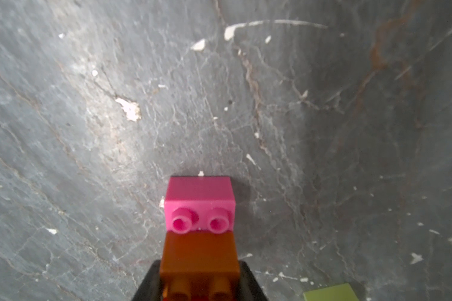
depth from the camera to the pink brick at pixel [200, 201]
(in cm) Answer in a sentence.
The pink brick at pixel [200, 201] is at a depth of 8.8 centimeters.
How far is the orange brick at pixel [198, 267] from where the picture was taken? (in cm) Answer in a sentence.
The depth of the orange brick at pixel [198, 267] is 7.9 centimeters.
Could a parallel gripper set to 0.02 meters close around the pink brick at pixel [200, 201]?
No
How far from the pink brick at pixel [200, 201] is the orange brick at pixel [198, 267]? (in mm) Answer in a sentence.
Measured point to point, the orange brick at pixel [198, 267] and the pink brick at pixel [200, 201] are 24 millimeters apart.
